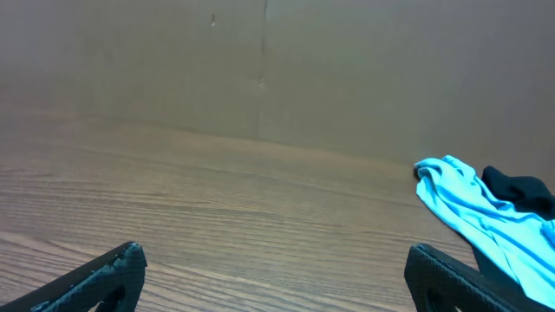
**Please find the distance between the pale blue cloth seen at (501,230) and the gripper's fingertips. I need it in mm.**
The fingertips are 437 millimetres from the pale blue cloth seen at (501,230).

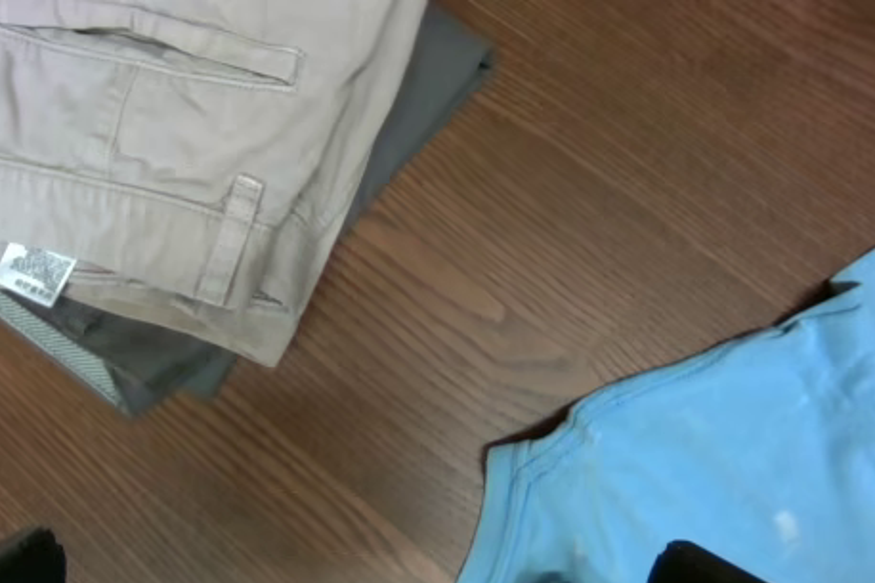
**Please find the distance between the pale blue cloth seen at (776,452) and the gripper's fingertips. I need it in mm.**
The fingertips are 299 millimetres from the pale blue cloth.

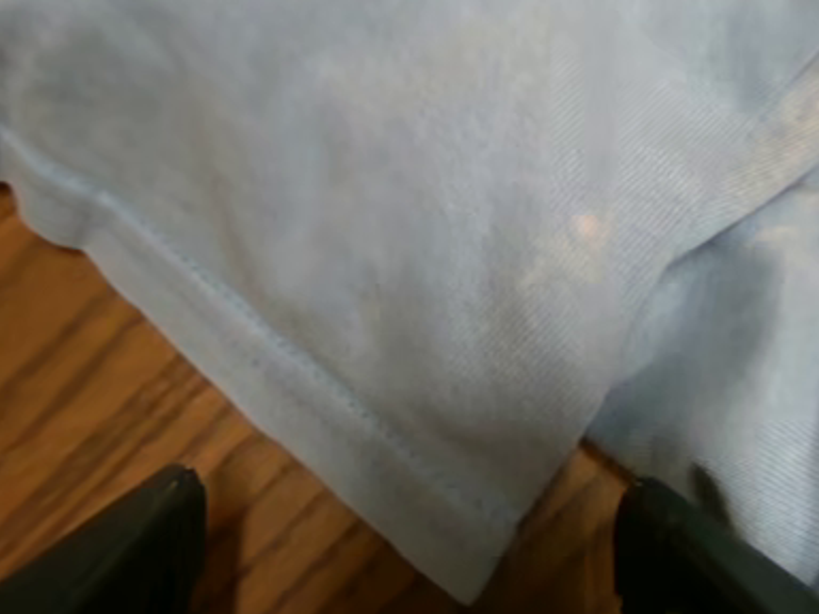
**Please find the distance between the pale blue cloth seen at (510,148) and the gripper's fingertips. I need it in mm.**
The fingertips are 53 millimetres from the pale blue cloth seen at (510,148).

